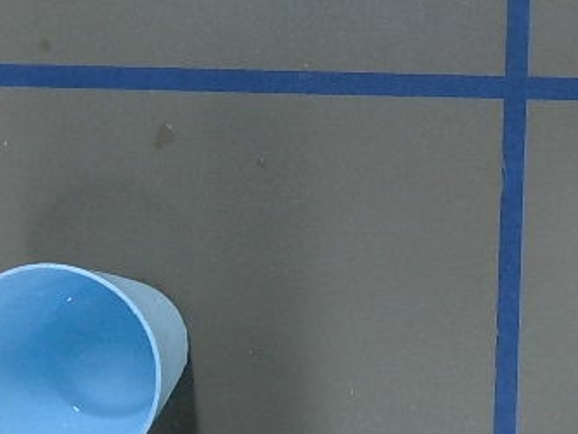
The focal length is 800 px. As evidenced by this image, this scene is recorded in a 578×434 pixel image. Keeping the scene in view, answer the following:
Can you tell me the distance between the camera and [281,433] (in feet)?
1.164

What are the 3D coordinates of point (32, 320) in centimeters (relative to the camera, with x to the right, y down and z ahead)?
(-10.3, 4.2, 33.5)

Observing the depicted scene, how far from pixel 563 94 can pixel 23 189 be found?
0.795 ft

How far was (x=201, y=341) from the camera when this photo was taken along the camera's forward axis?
0.360m

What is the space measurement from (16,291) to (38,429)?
5.8cm

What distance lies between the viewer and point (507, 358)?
34.4cm

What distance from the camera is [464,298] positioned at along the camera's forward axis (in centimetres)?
34.7

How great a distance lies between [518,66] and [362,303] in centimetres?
12.5

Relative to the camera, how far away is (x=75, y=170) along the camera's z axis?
14.43 inches

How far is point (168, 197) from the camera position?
36.2 centimetres

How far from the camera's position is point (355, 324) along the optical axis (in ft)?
1.154

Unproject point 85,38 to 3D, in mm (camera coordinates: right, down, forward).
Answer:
(-89, -78, 366)

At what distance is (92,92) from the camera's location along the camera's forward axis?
14.41 inches

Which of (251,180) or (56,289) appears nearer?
(56,289)

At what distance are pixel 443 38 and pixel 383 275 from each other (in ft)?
0.353

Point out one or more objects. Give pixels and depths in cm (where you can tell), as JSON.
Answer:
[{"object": "blue cup", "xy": [52, 374], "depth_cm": 35.4}, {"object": "water", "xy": [80, 402]}]
